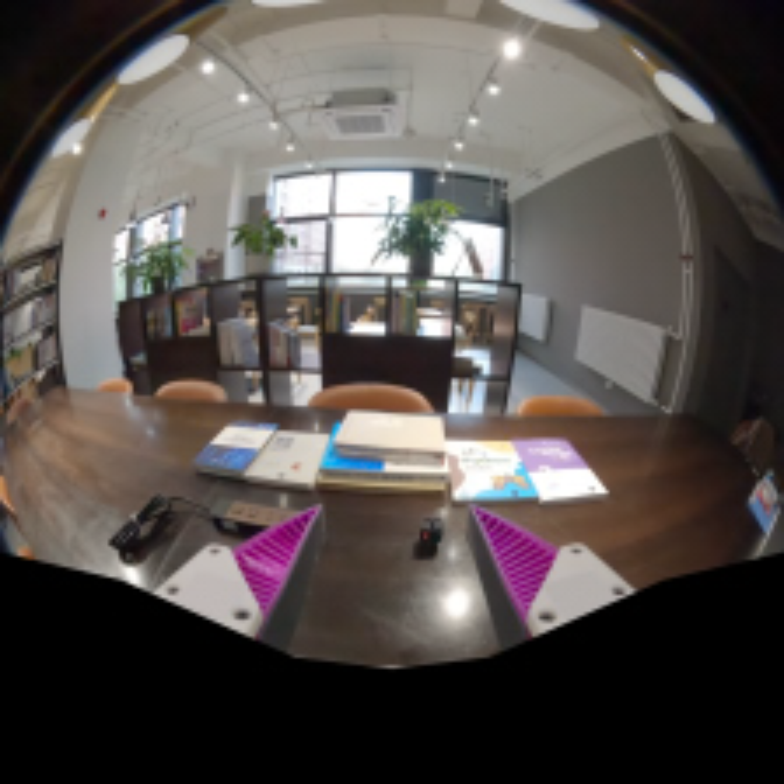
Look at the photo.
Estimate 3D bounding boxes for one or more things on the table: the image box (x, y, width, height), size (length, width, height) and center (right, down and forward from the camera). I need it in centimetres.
1. small black object: [420, 518, 21, 38], [2.9, 2.8, 5.1], [6.4, 24.6, 47.9] cm

